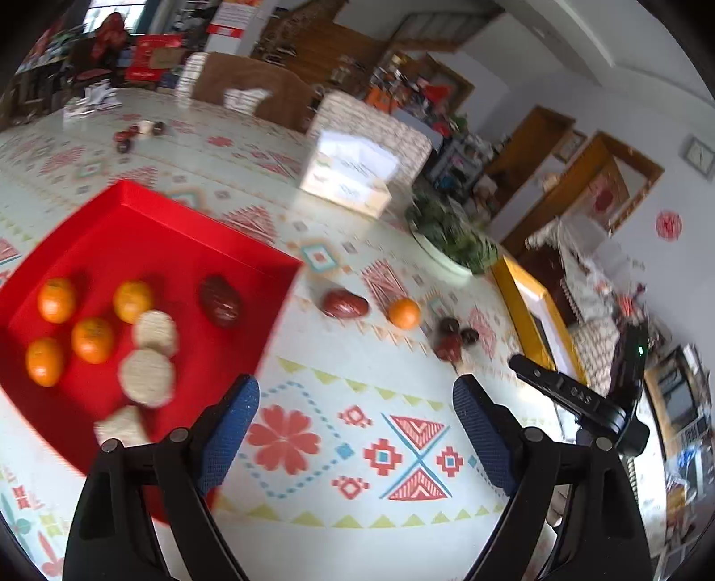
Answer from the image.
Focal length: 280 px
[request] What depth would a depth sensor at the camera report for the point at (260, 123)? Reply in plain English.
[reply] Roughly 520 millimetres.
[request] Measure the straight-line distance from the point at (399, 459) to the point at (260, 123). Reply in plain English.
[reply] 689 millimetres or so.
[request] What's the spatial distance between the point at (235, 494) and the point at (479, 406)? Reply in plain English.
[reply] Somewhere around 160 millimetres.
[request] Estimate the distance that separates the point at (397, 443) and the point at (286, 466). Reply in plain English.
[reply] That's roughly 101 millimetres.
